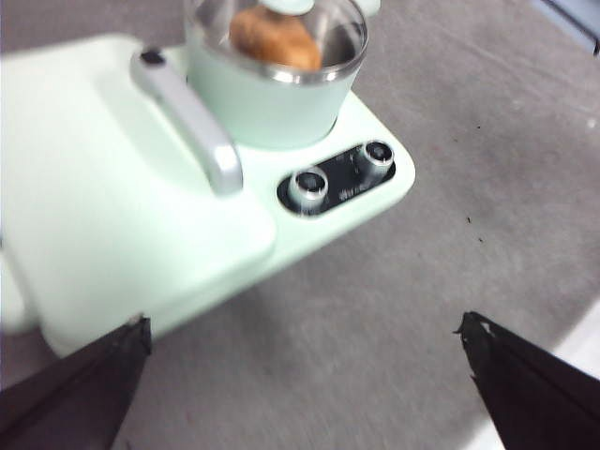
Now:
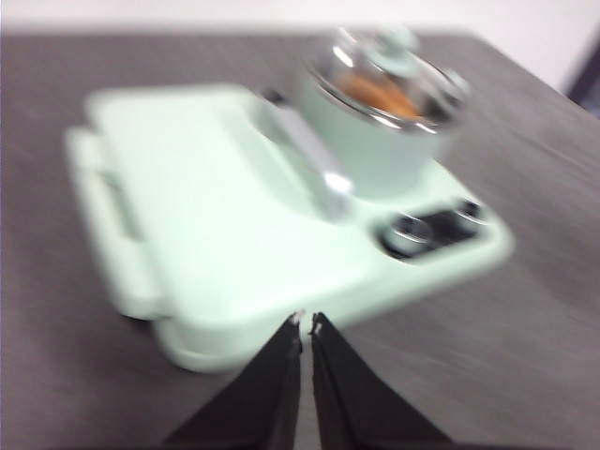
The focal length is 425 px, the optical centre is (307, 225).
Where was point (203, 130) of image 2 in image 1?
[72, 100]
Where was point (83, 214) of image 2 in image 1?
out of view
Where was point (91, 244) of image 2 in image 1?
out of view
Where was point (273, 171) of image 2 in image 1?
[159, 143]
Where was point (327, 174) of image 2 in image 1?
[215, 150]
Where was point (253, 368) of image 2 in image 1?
on the gripper
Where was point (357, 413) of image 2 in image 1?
on the gripper
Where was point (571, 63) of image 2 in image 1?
out of view
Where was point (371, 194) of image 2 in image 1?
[277, 148]
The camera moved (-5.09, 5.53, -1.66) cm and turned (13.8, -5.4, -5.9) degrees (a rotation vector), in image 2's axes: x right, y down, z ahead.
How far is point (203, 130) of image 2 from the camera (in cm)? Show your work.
Same point in image 1: (72, 100)
Lens distortion: small
With the camera's turn undone = (72, 100) rotated by (-13.8, 5.4, 5.9) degrees = (138, 189)
Parallax in x = 138 − 203 = -65 px
Pixels from centre = 138 − 307 = -169 px
Depth = (focal length × move right − pixels from centre × move ahead) / parallax = (425 × (-5.09) − (-169) × (-1.66)) / (-65) = (-2163.25 − 280.54) / (-65) = -2443.79 / (-65) = 37.6 cm
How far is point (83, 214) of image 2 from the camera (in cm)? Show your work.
Same point in image 1: out of view, so can't triangulate
Estimated depth ≈ 40.0 cm
